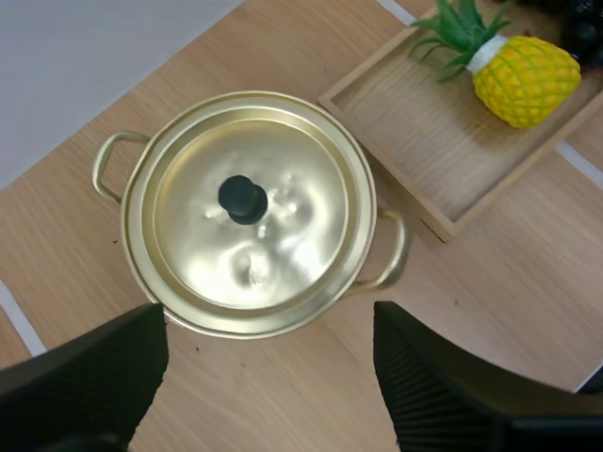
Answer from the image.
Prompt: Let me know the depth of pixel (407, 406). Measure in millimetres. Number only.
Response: 87

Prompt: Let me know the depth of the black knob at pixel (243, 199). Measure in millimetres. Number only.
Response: 216

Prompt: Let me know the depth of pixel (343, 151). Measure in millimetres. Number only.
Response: 248

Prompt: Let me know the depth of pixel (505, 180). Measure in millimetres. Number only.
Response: 284

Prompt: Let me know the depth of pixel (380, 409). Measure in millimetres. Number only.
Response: 278

